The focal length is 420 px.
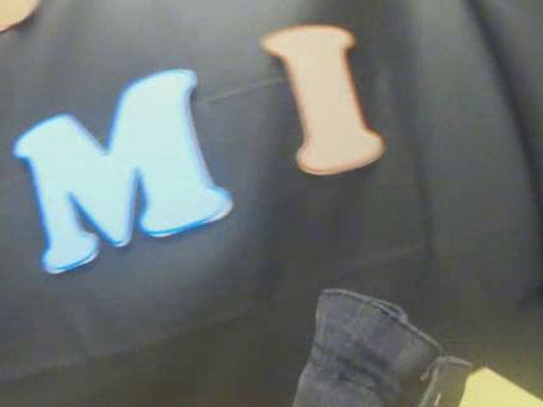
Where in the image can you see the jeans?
(357, 384)

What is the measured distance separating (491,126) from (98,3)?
898 mm

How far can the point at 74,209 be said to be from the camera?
0.69 meters

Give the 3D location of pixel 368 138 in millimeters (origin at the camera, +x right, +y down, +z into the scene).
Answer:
(190, -152, 801)

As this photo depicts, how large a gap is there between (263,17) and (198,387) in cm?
83.5

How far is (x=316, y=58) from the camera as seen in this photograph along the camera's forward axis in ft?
2.56

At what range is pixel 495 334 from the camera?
2.537 ft

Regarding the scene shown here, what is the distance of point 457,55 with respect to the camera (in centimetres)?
81.4

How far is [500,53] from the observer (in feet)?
2.51

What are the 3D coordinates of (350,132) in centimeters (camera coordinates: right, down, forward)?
(15.2, -16.3, 79.0)

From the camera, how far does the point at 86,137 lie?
0.71 meters

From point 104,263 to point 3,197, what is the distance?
271mm

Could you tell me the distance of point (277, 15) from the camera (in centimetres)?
77.2

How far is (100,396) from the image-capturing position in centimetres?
65.5

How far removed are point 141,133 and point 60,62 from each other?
0.911ft
